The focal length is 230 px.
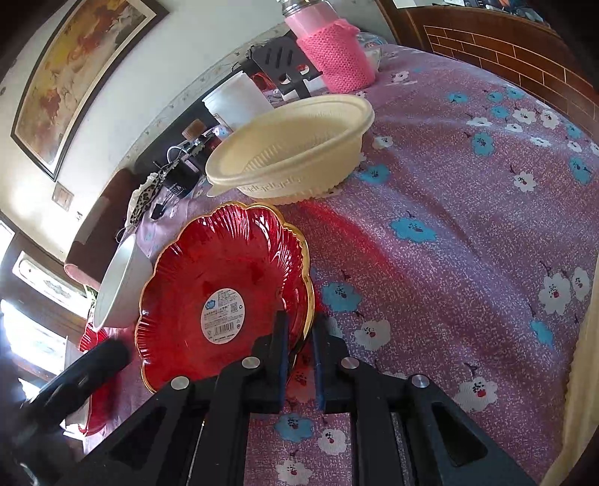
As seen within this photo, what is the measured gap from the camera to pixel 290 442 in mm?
95

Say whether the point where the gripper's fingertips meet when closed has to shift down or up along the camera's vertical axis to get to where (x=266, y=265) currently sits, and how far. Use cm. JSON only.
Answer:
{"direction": "up", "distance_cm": 3.1}

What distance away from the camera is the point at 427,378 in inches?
2.51

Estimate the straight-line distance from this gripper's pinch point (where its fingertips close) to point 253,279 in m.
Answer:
0.05

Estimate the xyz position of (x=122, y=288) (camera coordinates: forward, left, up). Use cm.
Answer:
(20.2, 19.4, -3.5)

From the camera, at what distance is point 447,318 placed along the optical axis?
90mm

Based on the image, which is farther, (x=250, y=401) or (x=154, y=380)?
(x=154, y=380)

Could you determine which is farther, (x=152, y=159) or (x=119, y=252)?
(x=152, y=159)

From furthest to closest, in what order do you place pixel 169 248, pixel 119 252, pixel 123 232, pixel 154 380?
pixel 123 232
pixel 119 252
pixel 169 248
pixel 154 380

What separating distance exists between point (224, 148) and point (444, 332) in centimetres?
22.5

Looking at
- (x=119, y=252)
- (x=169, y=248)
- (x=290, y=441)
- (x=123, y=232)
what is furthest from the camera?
(x=123, y=232)

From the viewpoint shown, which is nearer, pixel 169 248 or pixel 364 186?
pixel 364 186

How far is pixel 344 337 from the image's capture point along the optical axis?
0.372ft

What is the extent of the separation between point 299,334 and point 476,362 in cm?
8.7

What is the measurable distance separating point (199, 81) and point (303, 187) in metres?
1.62

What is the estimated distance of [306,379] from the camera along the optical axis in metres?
0.11

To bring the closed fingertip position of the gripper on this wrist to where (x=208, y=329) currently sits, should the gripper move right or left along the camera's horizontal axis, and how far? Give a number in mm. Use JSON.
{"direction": "left", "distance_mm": 67}

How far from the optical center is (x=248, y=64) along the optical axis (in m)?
0.96

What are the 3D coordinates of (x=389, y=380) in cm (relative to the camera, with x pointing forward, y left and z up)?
(6.9, -3.4, -4.4)

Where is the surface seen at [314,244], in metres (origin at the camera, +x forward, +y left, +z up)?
(0.155, -0.012, 0.009)

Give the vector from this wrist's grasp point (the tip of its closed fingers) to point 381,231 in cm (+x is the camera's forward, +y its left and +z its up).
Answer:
(0.1, -5.0, 5.2)

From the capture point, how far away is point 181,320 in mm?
171

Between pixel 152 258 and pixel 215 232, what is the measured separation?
0.20m

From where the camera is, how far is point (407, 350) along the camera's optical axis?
94 mm

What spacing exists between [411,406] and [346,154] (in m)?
0.14

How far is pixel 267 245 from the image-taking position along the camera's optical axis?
157 millimetres

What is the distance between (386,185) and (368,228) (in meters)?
0.04
